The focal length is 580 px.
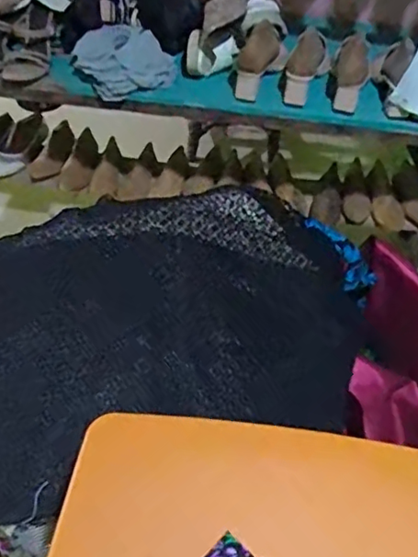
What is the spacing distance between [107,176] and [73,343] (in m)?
0.941

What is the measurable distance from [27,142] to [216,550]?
1.429 m

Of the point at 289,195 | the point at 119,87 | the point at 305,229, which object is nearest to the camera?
the point at 305,229

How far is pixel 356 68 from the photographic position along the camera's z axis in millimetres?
1176

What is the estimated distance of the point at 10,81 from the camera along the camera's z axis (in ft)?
4.065

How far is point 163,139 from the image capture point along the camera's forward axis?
65.51 inches

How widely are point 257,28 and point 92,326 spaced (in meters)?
0.721

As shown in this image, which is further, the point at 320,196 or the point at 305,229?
the point at 320,196

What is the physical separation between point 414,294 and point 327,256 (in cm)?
23.3

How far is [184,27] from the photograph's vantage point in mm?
1359

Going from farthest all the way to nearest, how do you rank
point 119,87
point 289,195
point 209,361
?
point 289,195
point 119,87
point 209,361

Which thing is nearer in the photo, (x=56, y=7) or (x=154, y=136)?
(x=56, y=7)

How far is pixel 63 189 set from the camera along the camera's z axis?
1673mm

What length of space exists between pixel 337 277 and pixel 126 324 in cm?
49.6

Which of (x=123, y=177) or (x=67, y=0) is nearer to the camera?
(x=67, y=0)

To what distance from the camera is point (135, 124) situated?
1.663 meters

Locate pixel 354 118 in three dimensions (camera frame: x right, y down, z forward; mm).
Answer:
(299, -330, 1218)

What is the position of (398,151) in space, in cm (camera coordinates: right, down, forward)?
(55.7, -37.4, 173.7)

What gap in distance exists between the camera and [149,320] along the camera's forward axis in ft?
2.637

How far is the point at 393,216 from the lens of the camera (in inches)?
62.79

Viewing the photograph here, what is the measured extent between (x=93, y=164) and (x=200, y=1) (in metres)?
0.558

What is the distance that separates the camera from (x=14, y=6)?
1.256 metres

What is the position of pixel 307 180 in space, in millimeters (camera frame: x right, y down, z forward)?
(286, -284, 1708)
